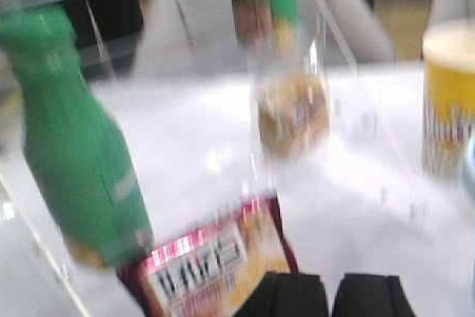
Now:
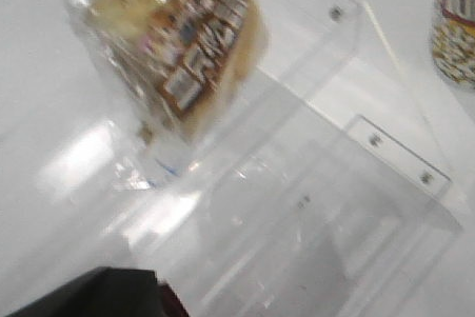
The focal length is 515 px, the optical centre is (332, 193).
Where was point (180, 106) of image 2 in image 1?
[292, 127]
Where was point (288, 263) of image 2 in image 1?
[326, 252]
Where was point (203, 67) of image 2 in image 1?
[304, 112]
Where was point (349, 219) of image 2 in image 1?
[365, 235]
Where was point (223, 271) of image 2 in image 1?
hidden
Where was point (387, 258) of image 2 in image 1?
[387, 255]
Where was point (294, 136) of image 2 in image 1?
[336, 195]
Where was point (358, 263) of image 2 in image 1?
[369, 256]
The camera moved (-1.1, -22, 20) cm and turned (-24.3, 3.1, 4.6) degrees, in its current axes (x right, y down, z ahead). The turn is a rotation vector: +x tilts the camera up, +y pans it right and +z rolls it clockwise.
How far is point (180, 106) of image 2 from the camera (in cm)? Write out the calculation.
Match in image 1: (292, 127)
Lens distortion: small
With the camera's turn undone = (292, 127) rotated by (24.3, -3.1, -4.6) degrees = (239, -119)
Shift in y = -119 - 106 = -225 px
Pixels from centre = -119 - 193 = -312 px
Depth = (focal length * move down - pixels from centre * move ahead) / shift = (515 * (-22) - (-312) * 20) / (-225) = (-11330 - (-6240)) / (-225) = -5090 / (-225) = 22.6 cm
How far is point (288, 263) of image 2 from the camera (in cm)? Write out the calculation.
Match in image 1: (326, 252)
Lens distortion: small
With the camera's turn undone = (326, 252) rotated by (24.3, -3.1, -4.6) degrees = (293, 30)
Shift in y = 30 - 263 = -233 px
Pixels from centre = 30 - 193 = -163 px
Depth = (focal length * move down - pixels from centre * move ahead) / shift = (515 * (-22) - (-163) * 20) / (-233) = (-11330 - (-3260)) / (-233) = -8070 / (-233) = 34.6 cm
